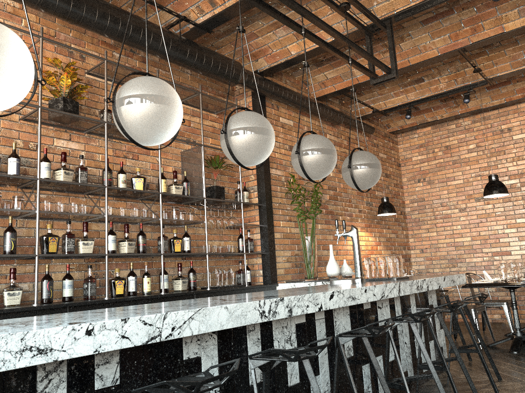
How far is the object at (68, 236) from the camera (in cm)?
368.6
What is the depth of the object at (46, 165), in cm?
364.0
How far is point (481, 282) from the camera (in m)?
5.321
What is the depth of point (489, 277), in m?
5.440
